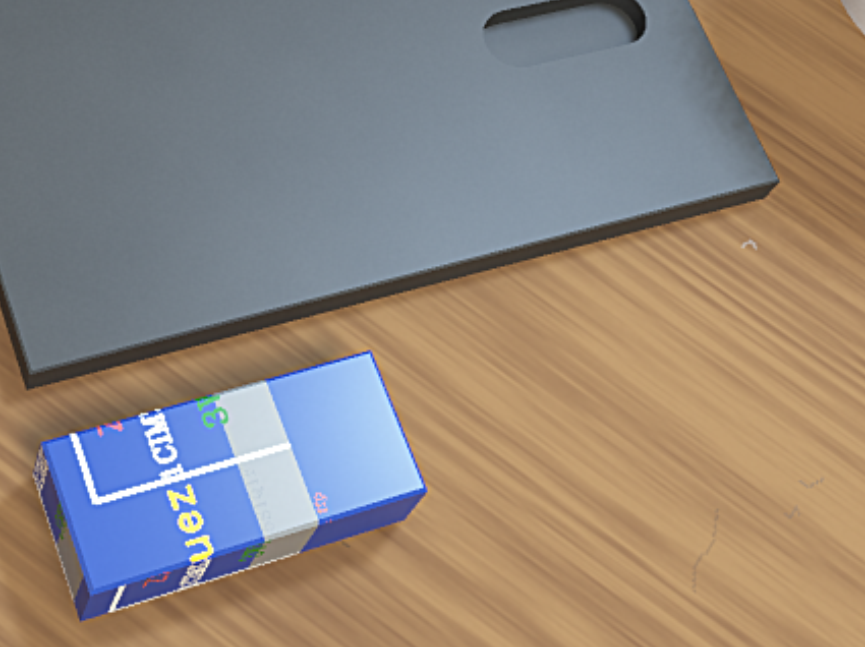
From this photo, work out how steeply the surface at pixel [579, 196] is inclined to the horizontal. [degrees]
Approximately 0°
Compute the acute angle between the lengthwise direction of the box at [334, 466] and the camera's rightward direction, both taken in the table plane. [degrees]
Approximately 23°
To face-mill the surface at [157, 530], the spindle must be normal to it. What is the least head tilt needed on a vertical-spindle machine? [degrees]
Approximately 0°
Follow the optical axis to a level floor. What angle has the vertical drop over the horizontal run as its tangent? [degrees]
Approximately 62°
